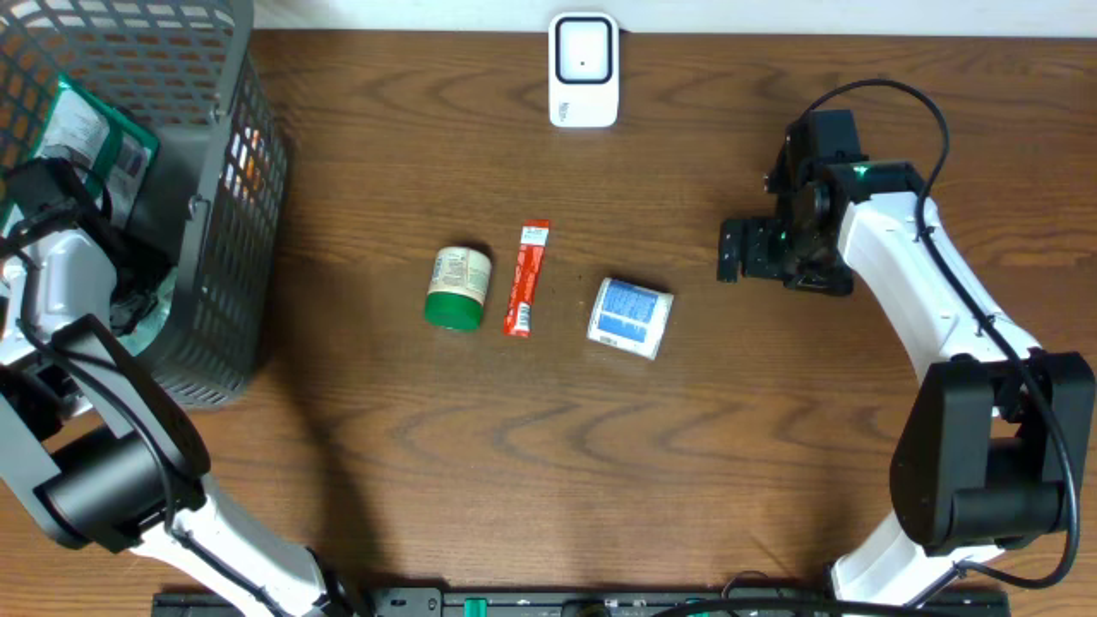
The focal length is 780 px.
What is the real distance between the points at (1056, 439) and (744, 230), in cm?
40.2
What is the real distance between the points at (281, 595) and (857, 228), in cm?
54.0
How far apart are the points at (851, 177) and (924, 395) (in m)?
0.213
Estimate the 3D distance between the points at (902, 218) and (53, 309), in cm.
60.1
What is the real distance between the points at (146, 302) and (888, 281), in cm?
71.7
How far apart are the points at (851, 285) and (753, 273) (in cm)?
11.4
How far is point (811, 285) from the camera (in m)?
0.796
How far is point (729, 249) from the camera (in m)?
0.813
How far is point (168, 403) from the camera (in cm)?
52.6
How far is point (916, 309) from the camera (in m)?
0.526
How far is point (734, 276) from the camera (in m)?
0.814
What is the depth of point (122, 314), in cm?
81.0
